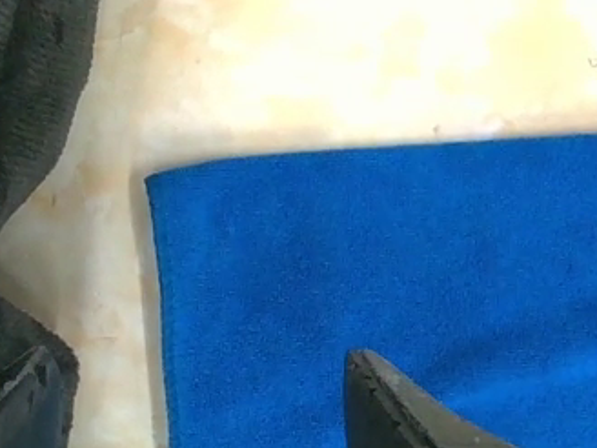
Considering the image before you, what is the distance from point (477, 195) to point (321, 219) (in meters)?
0.06

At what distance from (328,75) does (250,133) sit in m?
0.04

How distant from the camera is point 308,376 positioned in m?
0.28

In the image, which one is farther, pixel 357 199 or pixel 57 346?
pixel 357 199

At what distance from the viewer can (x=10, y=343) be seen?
21.5 centimetres

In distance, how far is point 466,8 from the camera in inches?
11.61

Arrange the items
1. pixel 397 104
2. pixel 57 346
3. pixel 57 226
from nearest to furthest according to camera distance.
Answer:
pixel 57 346, pixel 57 226, pixel 397 104

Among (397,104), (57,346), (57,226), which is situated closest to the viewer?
(57,346)

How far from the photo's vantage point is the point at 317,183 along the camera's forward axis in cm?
28.1

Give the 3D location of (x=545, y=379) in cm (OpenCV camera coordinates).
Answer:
(8.6, 5.5, 28.7)

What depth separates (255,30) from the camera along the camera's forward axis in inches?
11.12

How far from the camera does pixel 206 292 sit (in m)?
0.27

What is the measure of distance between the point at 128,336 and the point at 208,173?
6.3 cm

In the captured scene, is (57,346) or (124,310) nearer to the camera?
(57,346)

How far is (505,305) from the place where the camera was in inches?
11.30

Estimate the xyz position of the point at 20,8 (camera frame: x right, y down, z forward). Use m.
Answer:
(-0.072, -0.056, 0.199)

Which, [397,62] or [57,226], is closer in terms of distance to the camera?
[57,226]

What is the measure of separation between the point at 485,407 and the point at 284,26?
15.2 cm

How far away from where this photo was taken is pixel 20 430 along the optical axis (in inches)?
4.29

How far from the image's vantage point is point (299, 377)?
274 millimetres

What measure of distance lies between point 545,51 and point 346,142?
8.0cm

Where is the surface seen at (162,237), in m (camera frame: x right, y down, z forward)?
(-0.047, 0.005, 0.268)

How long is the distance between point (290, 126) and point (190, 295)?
0.228ft
